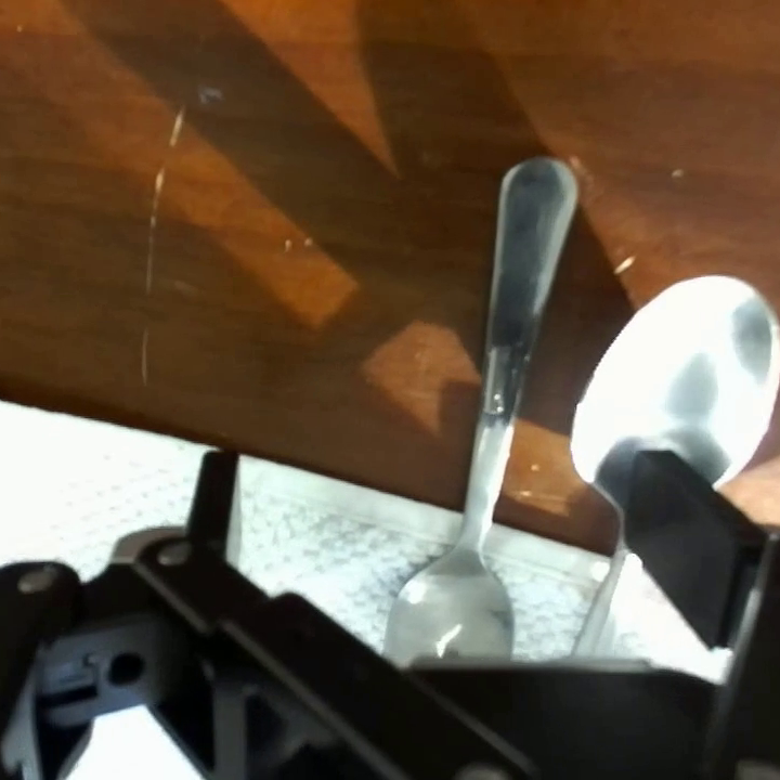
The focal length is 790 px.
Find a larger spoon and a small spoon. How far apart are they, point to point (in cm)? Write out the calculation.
Larger spoon: at (680, 373), depth ≈ 14.7 cm
Small spoon: at (501, 402), depth ≈ 16.9 cm
Difference across the image ≈ 2.8 cm
Depth difference = 16.9 - 14.7 = 2.2 cm
Distance = sqrt(difference across the image^2 + depth difference^2) = sqrt(2.8^2 + 2.2^2) = 3.6 cm
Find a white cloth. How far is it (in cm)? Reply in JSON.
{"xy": [47, 467], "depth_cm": 18.9}
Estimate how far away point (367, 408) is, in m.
0.17
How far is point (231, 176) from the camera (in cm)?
15.6
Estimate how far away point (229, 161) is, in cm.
15.5
